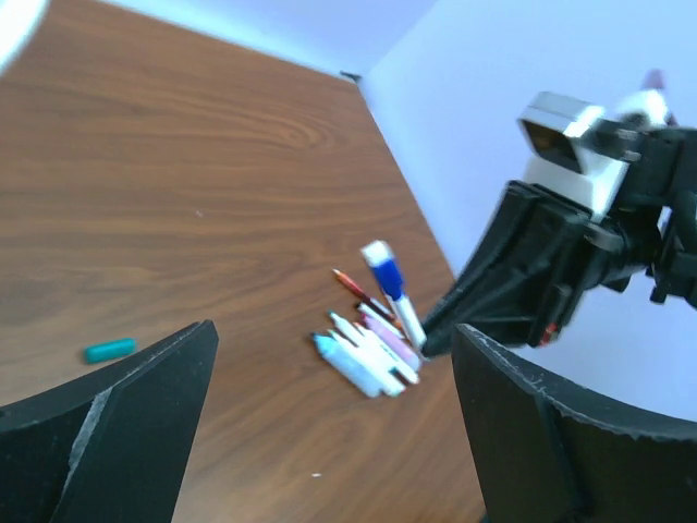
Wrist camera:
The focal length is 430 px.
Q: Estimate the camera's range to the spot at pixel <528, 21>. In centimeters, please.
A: 67.5 centimeters
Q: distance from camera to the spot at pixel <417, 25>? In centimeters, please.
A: 78.8 centimeters
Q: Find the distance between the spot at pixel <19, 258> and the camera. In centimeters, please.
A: 29.0 centimeters
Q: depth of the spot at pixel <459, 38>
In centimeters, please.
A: 74.5 centimeters
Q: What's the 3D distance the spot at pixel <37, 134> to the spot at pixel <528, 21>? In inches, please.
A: 27.3 inches
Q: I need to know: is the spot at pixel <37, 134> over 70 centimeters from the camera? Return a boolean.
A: false
